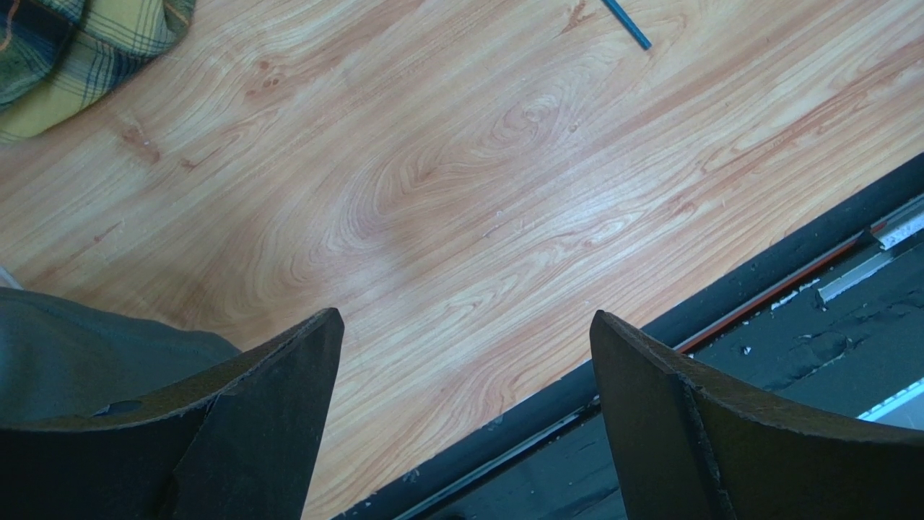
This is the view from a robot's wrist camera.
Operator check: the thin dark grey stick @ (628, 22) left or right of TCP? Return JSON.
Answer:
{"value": "right"}
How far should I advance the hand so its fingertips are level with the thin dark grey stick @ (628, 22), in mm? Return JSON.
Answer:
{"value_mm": 225}
